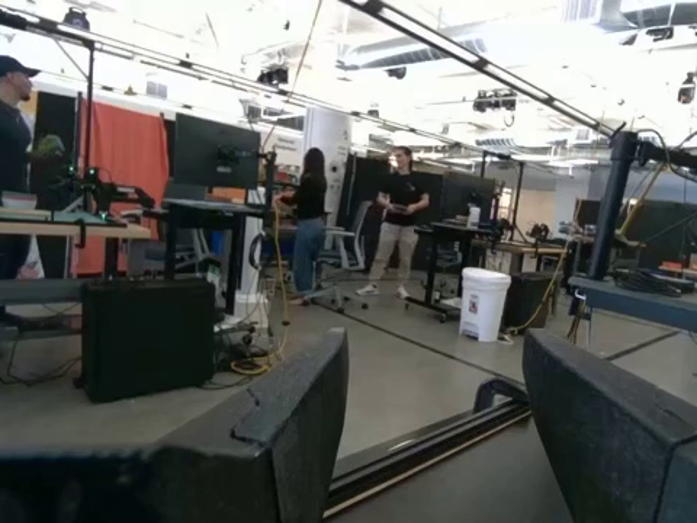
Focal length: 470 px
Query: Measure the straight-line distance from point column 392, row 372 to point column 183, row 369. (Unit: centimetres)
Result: Approximately 130.6 cm
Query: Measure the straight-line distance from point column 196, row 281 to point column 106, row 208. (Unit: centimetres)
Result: Approximately 73.7 cm
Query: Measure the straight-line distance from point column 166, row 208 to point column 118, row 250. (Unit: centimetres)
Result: Approximately 47.5 cm
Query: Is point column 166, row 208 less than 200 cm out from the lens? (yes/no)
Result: No
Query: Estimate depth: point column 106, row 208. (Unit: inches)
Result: Approximately 113.3 in
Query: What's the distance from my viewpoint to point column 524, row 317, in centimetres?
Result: Approximately 429.6 cm
